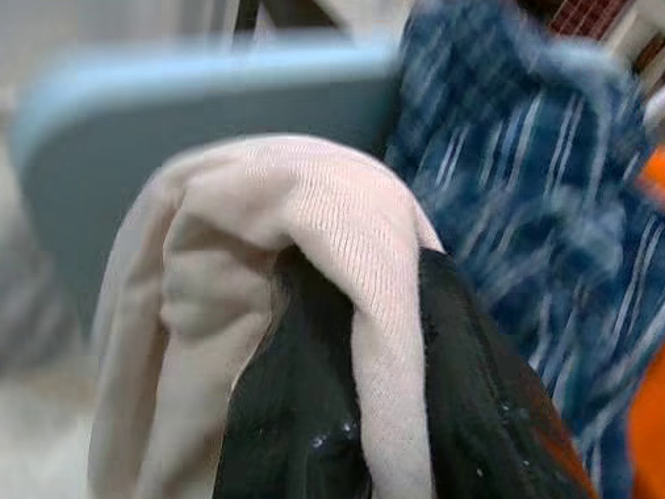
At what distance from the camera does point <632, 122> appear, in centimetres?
Maybe 20.8 cm.
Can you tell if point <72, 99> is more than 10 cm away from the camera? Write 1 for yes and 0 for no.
1
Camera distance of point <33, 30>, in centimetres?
84.7 cm, roughly.
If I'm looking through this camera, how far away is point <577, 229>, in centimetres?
17.7 cm, roughly.
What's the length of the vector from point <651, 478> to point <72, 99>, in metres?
Looks like 0.215 m.
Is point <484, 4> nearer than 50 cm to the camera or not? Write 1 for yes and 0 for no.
1
